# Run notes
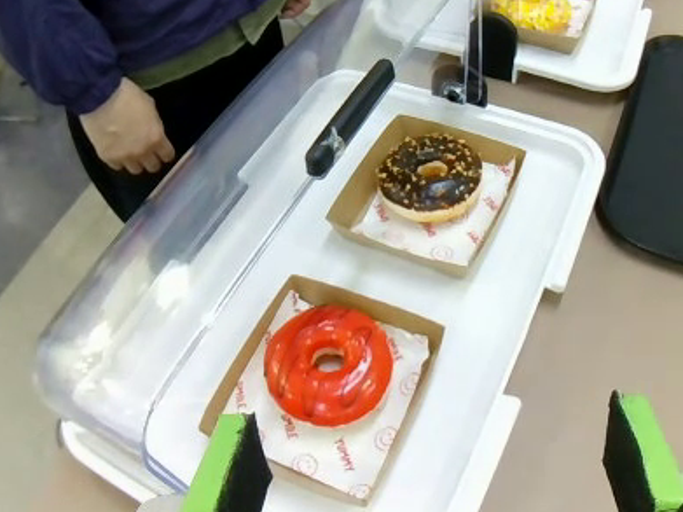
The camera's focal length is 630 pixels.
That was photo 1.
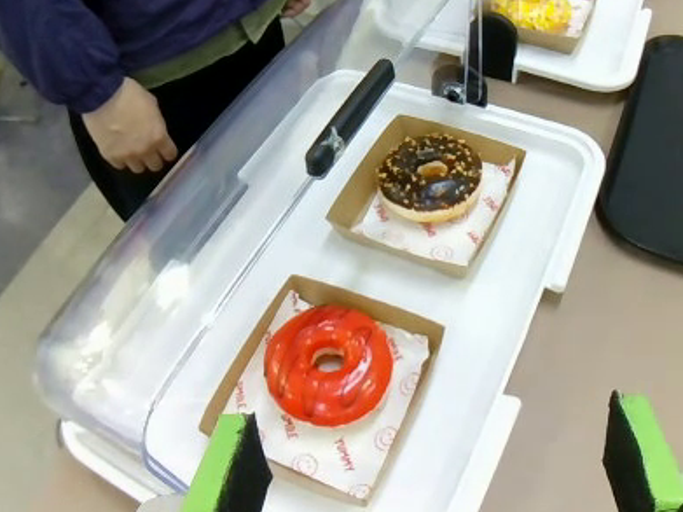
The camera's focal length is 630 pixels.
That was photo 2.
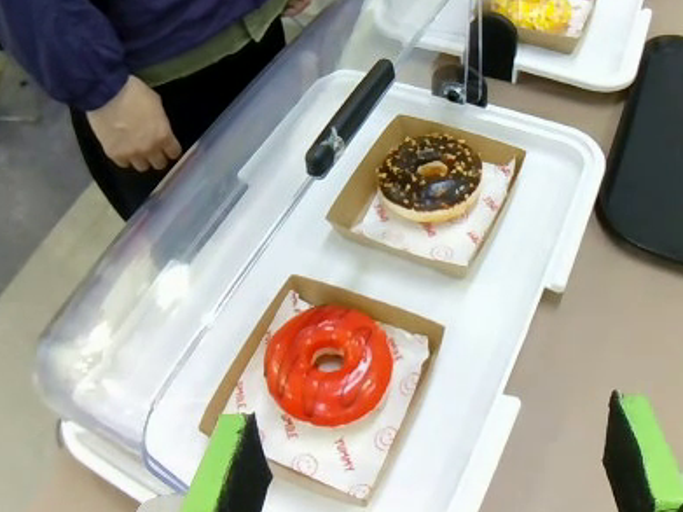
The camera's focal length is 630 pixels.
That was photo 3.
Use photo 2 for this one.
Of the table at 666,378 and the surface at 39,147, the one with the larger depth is the surface at 39,147.
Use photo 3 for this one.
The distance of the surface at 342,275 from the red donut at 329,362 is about 3.6 in.
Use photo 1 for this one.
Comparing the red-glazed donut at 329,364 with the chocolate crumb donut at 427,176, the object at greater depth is the chocolate crumb donut.
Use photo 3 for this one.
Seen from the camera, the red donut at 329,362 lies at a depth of 17.9 in.
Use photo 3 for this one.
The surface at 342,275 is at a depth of 20.5 in.
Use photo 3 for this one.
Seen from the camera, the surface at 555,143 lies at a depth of 22.3 in.
